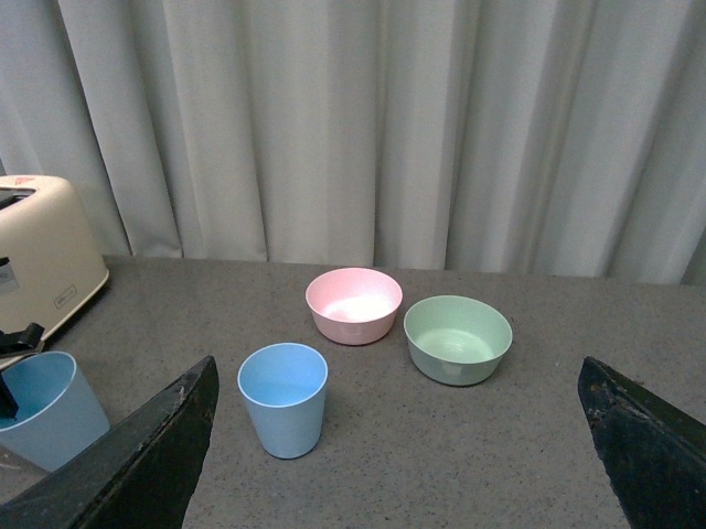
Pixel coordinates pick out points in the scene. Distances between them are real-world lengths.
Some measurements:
<question>Straight-line distance, the spot at (259,386) to the spot at (204,505)? Answer in a sentence.</question>
<answer>The Euclidean distance from the spot at (259,386) to the spot at (204,505) measures 4.1 inches.</answer>
<question>How much farther from the camera is the spot at (634,138) than the spot at (259,386)? Answer in a sentence.</question>
<answer>The offset in depth of the spot at (634,138) relative to the spot at (259,386) is 6.5 inches.</answer>
<question>Find the distance between the spot at (507,374) and the camera. Answer in a sentence.</question>
<answer>The spot at (507,374) sits 19.3 inches from the camera.</answer>
<question>Find the depth of the spot at (661,243). Answer in a sentence.</question>
<answer>The photo places the spot at (661,243) at a depth of 25.7 inches.</answer>
